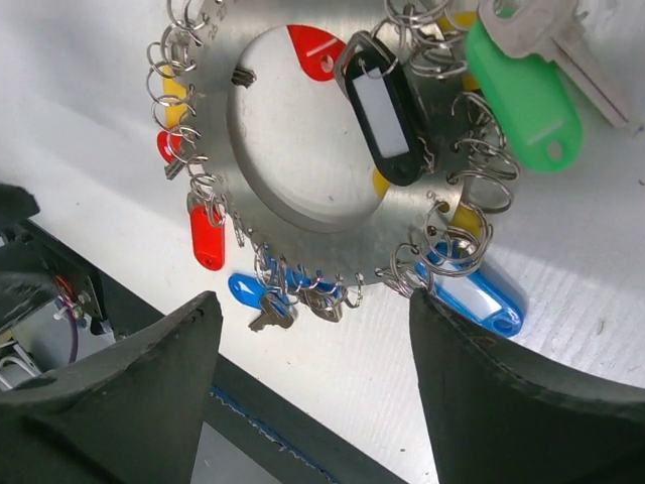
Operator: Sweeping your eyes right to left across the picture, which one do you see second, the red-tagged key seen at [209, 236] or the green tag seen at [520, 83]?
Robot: The red-tagged key.
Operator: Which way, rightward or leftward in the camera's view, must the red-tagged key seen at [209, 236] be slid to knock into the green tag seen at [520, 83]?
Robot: Rightward.
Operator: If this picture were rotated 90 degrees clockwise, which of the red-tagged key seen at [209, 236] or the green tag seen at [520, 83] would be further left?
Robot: The red-tagged key.
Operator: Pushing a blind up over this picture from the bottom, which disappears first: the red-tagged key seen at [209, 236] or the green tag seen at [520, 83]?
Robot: The red-tagged key.
